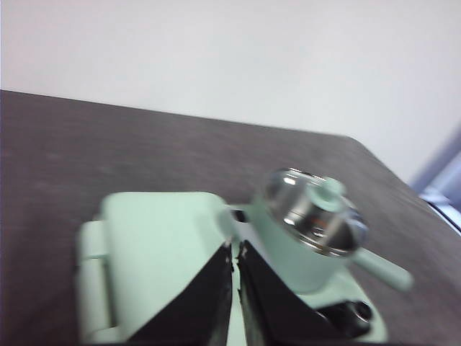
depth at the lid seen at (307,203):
421 millimetres
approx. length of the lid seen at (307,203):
149 millimetres
